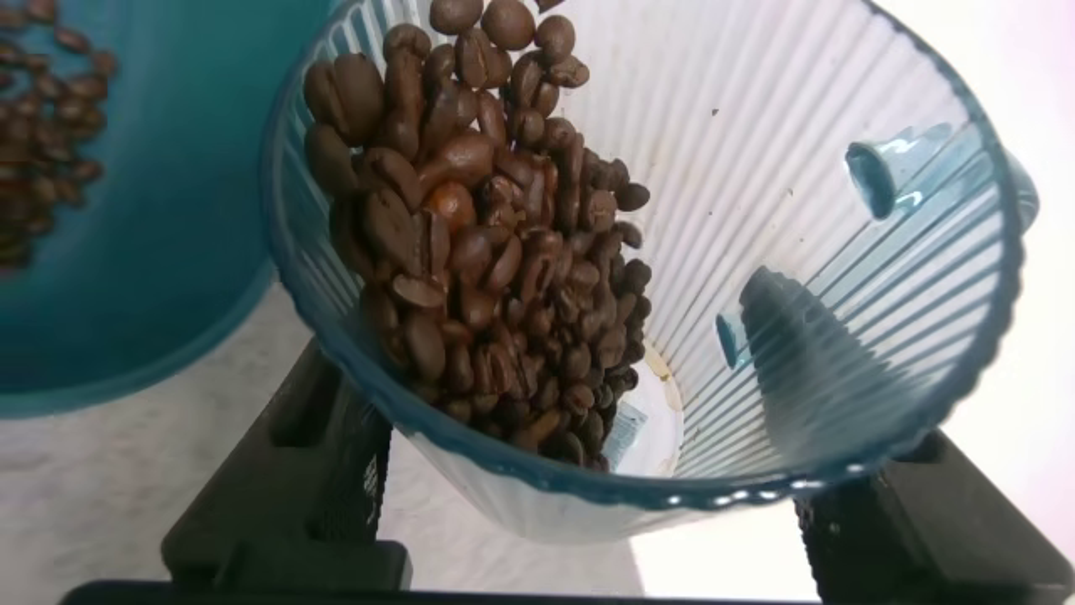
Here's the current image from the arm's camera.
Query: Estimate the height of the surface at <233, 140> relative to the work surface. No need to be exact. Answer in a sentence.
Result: Its height is 5 cm.
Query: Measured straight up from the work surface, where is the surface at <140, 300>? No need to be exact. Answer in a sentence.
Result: It's 5 cm up.
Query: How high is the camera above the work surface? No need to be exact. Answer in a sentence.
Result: It's 23 cm up.
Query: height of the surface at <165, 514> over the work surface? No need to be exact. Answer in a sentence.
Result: Its height is 0 cm.
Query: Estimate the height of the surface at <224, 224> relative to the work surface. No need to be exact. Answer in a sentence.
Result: It's 6 cm up.
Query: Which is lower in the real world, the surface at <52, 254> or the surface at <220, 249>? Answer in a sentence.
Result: It's the surface at <52, 254>.
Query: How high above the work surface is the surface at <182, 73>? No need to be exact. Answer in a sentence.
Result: It's 2 cm up.
